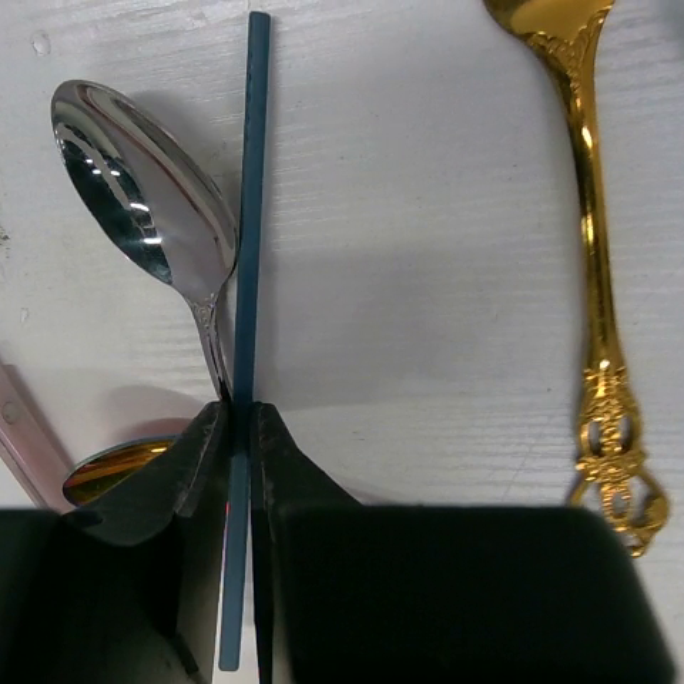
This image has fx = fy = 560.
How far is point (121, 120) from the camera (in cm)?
10.7
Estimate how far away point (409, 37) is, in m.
0.107
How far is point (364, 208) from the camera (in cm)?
12.4
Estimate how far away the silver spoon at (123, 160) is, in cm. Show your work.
True span ≈ 5.2 cm
Endpoints: (65, 83), (221, 288)
Span in the image = √((221 - 65)² + (288 - 83)²) = 258 px
Distance = focal length · true span / span in the image = 560 · 5.2 / 258 = 11.3 cm
